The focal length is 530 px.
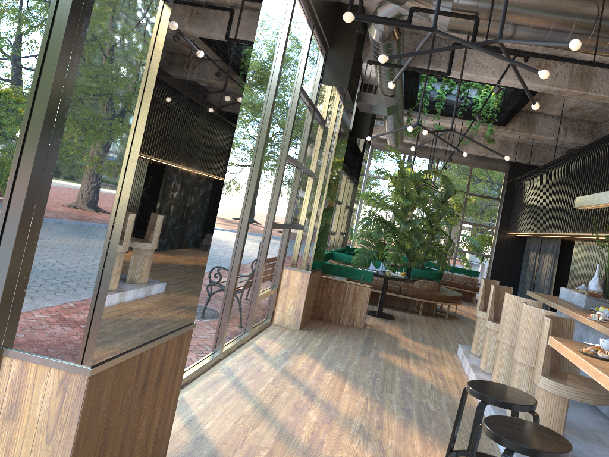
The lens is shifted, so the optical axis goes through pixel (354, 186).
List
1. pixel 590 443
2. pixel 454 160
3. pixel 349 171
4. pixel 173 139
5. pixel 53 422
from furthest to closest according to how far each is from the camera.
pixel 454 160 → pixel 349 171 → pixel 590 443 → pixel 173 139 → pixel 53 422

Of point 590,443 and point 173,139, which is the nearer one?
point 173,139

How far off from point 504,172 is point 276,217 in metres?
10.1

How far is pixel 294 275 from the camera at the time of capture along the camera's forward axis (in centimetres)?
699

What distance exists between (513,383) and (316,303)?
3895 mm

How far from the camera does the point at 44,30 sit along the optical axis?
81.8 inches

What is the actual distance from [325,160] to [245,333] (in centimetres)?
244

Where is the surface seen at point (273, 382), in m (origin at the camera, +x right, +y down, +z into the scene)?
(-0.71, 1.74, 4.67)

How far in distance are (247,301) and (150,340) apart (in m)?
3.32

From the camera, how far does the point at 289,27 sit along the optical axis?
205 inches

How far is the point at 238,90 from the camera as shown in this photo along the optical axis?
3.07 metres

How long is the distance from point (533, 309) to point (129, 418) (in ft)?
10.7

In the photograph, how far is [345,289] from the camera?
791 centimetres

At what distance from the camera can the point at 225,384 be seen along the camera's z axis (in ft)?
14.4

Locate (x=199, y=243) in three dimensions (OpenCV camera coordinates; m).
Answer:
(-0.86, 0.32, 2.92)

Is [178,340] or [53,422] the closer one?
[53,422]

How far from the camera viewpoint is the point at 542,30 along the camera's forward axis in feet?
16.0

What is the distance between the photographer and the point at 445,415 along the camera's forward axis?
469 cm

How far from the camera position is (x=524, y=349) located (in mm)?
4463

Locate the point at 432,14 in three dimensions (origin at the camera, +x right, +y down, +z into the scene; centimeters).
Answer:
(74, -165, 507)

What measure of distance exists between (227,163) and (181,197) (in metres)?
0.59

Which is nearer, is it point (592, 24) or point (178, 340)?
point (178, 340)

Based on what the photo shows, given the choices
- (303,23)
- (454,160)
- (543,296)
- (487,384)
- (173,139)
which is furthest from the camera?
(454,160)
